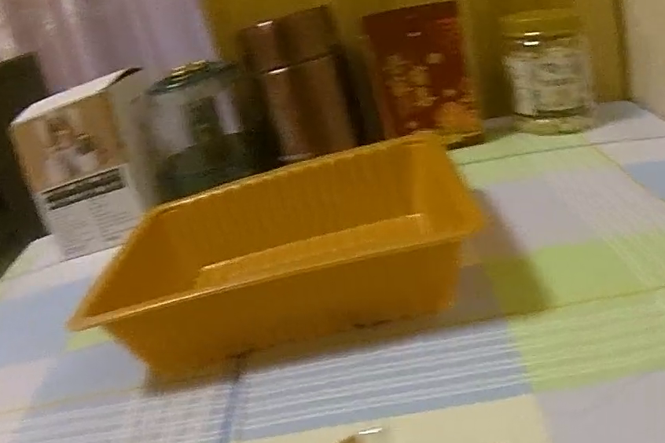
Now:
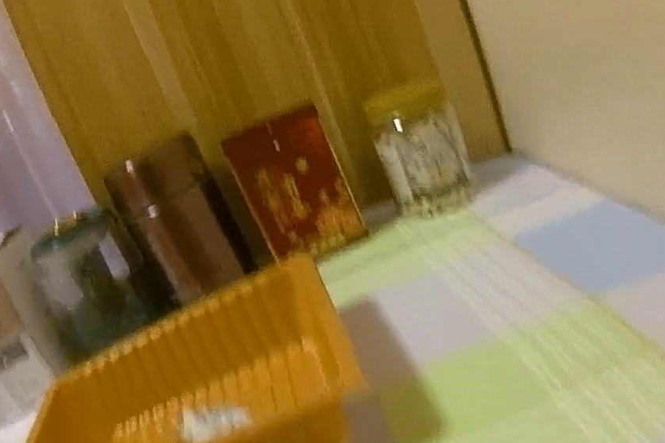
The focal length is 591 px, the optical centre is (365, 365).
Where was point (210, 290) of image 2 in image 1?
[323, 153]
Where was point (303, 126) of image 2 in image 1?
[442, 25]
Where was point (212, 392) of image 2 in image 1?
[311, 243]
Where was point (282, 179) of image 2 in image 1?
[411, 69]
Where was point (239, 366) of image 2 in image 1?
[341, 226]
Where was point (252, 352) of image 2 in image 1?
[358, 214]
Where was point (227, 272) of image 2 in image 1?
[341, 144]
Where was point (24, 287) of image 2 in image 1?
[133, 122]
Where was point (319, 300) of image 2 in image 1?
[439, 168]
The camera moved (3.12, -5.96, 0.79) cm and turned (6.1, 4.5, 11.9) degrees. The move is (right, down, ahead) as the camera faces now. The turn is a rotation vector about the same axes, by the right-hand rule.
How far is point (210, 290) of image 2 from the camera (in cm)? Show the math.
Same point in image 1: (323, 153)
Lens distortion: too large to triangulate
Estimated depth ≈ 62.7 cm
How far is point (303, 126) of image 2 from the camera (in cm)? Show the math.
Same point in image 1: (442, 25)
Lens distortion: too large to triangulate
Estimated depth ≈ 56.9 cm
